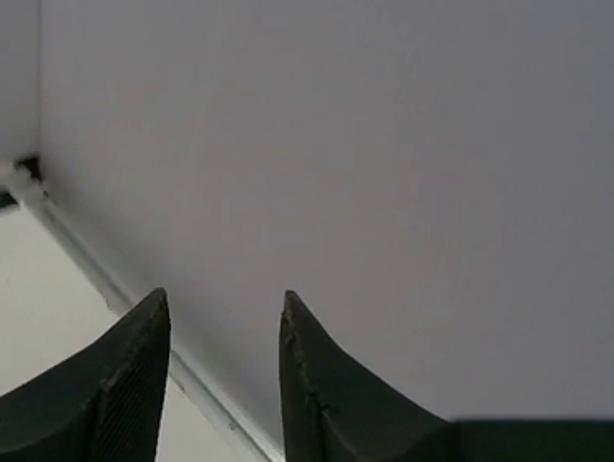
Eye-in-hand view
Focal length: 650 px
Depth of the surface at (90, 293) from the viewer in inches? approx. 22.9 inches
Distance of the surface at (326, 303) from the lens in inches? approx. 18.3 inches
So how far away from us is the surface at (234, 299) in this picture in inches? approx. 21.3 inches
Is the surface at (218, 67) less than 8.1 inches away from where the picture was taken? Return a boolean. false
What is the range offset of the surface at (198, 138) behind the surface at (450, 268) in inches? approx. 4.8 inches
